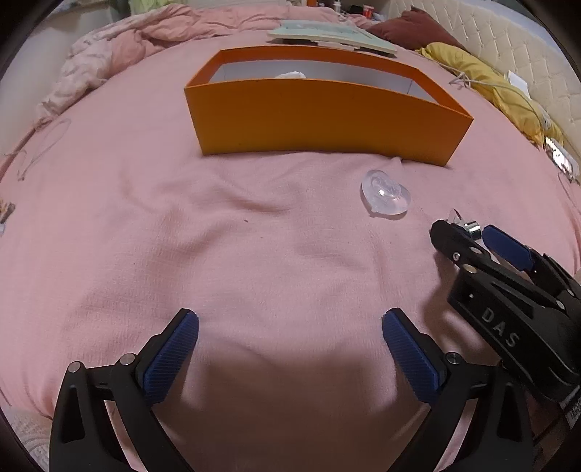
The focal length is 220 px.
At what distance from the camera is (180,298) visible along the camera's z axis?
10.8 centimetres

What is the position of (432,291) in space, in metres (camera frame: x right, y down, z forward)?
(0.086, 0.027, 0.113)

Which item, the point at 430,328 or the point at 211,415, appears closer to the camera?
the point at 211,415

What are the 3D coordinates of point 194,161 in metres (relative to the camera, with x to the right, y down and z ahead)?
(-0.078, -0.070, 0.162)

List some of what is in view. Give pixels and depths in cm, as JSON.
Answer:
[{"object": "pink bed", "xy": [254, 254], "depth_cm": 12.4}]

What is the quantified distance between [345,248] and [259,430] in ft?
0.350

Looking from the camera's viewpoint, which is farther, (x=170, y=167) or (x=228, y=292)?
(x=170, y=167)

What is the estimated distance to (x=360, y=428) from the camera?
0.075 m

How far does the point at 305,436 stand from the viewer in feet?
0.237

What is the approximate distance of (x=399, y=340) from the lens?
84mm

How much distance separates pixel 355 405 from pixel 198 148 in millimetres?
212

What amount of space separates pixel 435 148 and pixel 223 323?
0.711 ft

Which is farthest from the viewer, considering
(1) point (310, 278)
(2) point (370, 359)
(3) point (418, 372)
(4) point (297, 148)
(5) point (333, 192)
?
(4) point (297, 148)

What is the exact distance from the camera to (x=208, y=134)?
14.9 centimetres

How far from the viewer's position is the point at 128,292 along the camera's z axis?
10.3cm

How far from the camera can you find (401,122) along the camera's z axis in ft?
0.458

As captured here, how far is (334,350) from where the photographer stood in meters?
0.095

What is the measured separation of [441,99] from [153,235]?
0.289 meters
